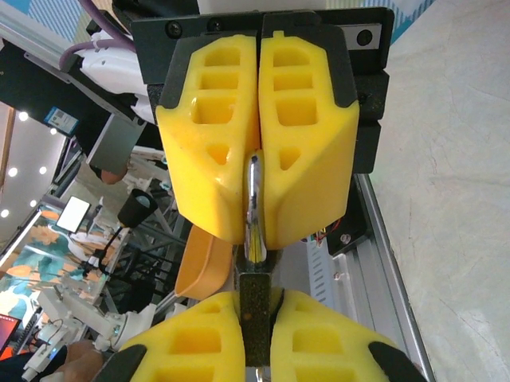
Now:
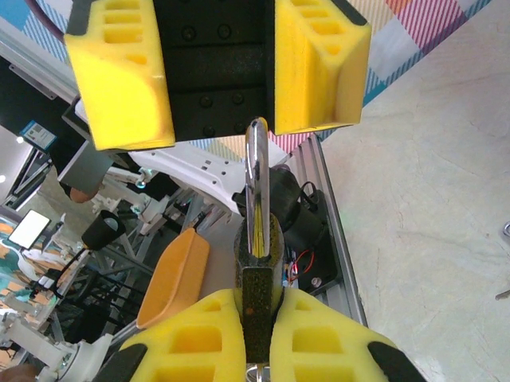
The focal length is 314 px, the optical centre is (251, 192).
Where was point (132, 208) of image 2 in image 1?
[161, 184]
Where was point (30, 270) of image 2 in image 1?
[80, 251]
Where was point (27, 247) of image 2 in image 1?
[73, 231]
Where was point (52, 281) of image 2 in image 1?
[98, 260]
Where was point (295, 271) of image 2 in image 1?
[323, 230]
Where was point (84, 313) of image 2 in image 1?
[133, 288]
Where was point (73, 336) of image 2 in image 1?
[126, 308]
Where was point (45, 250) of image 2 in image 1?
[89, 232]
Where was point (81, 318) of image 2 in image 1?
[130, 292]
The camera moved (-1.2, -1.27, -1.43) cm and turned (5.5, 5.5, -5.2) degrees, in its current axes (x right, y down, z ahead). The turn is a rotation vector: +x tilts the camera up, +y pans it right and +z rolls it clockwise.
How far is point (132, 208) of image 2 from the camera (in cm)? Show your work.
Match in image 1: (161, 184)
Lens distortion: small
With the camera's turn undone = (161, 184) rotated by (-5.5, -5.5, 5.2) degrees = (127, 205)
Parallax in x = 127 - 132 = -5 px, too small to triangulate
Depth ≈ 133.4 cm
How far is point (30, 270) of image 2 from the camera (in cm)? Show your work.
Match in image 1: (80, 251)
Lens distortion: small
With the camera's turn undone = (80, 251) rotated by (-5.5, -5.5, 5.2) degrees = (28, 269)
Parallax in x = 28 - 30 = -2 px, too small to triangulate
Depth ≈ 326.6 cm
